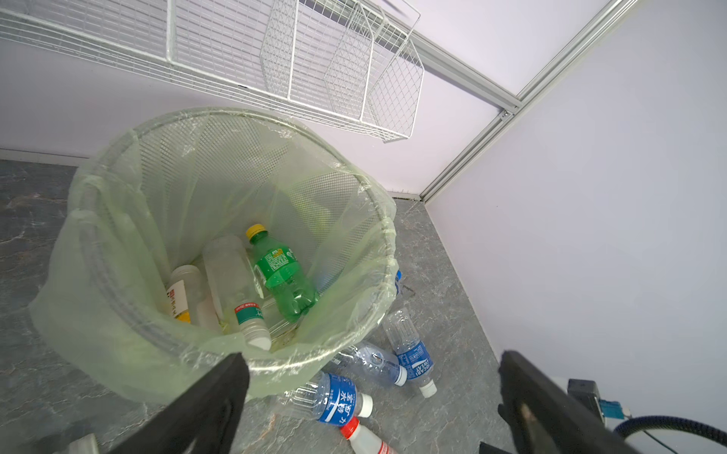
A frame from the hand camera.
Query: Can you tell how far the spot at pixel 471,119 is from the camera?
Result: Around 71.4 cm
Query: Estimate how far from the lens the spot at pixel 274,34 is.
Result: Around 40.1 cm
Query: How far does the spot at pixel 163,422 lie from the point of view of this shot?
Result: Around 6.3 cm
Query: Does the spot at pixel 344,221 or the spot at pixel 196,151 sit farther from the camera?
Result: The spot at pixel 344,221
